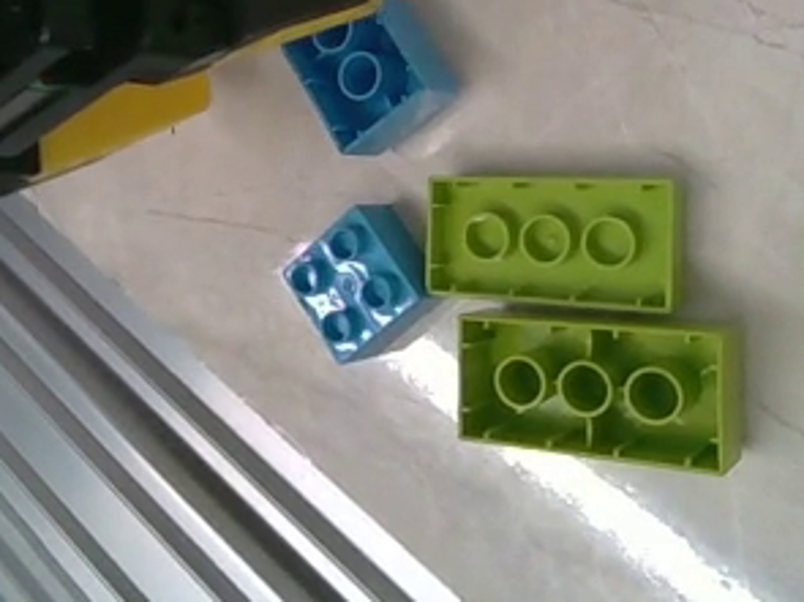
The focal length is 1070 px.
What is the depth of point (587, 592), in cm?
27.1
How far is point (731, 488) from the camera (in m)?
0.25
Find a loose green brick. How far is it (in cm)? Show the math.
Pixel: (554, 238)
Edge pixels: (425, 236), (676, 247)
Size in the image = sqrt((676 - 425)^2 + (247 - 236)^2) = 251 px
Physical size ≈ 6.5 cm
Distance from the camera = focal length * physical size / size in the image = 1070 * 6.5 / 251 = 27.7 cm
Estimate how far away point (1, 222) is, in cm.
40.4
